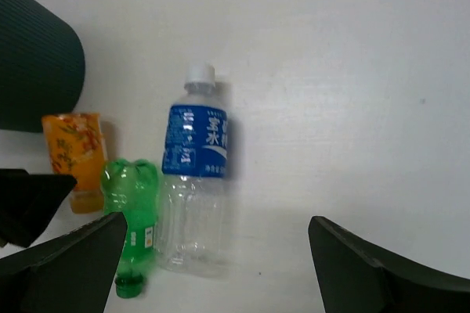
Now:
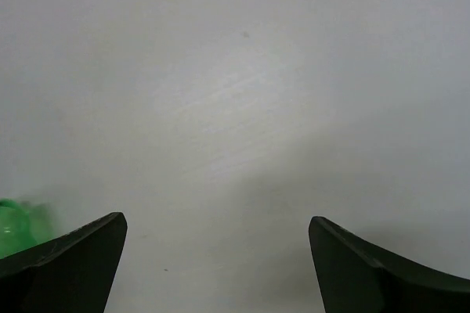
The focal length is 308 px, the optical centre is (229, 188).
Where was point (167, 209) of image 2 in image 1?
[277, 216]
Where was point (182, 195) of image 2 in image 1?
[297, 209]
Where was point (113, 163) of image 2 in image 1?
[242, 157]
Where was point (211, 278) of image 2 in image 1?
[295, 291]
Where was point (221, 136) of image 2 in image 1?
[355, 171]
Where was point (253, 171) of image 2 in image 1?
[374, 213]
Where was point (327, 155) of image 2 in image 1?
[453, 225]
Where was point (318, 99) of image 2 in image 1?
[466, 172]
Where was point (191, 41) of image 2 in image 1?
[359, 76]
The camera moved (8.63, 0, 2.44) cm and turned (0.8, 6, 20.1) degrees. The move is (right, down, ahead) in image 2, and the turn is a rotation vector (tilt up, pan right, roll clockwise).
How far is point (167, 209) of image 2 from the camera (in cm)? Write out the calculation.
Same point in image 1: (277, 216)
Lens distortion: small
Corrected for the turn = (277, 216) rotated by (-0.8, -6, -20.1) degrees = (252, 207)
Parallax in x = 252 − 167 = 85 px
Pixels from centre = 252 − 229 = 23 px
Depth = (focal length × move right − pixels from centre × move ahead) ÷ parallax = (308 × 8.63 − 23 × 2.44) ÷ 85 = (2658.04 − 56.12) ÷ 85 = 2601.92 ÷ 85 = 30.6 cm
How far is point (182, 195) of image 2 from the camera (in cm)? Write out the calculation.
Same point in image 1: (297, 209)
Lens distortion: small
Corrected for the turn = (297, 209) rotated by (-0.8, -6, -20.1) degrees = (268, 194)
Parallax in x = 268 − 182 = 86 px
Pixels from centre = 268 − 229 = 39 px
Depth = (focal length × move right − pixels from centre × move ahead) ÷ parallax = (308 × 8.63 − 39 × 2.44) ÷ 86 = (2658.04 − 95.16) ÷ 86 = 2562.88 ÷ 86 = 29.8 cm
